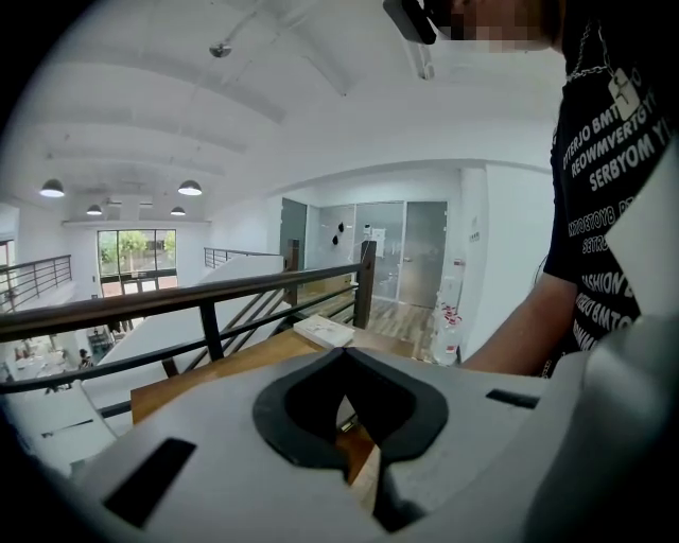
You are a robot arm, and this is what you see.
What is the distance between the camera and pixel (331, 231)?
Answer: 4.68 m
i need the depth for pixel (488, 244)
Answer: 1.25 m
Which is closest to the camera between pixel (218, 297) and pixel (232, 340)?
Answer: pixel (218, 297)
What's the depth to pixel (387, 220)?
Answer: 3.83 m
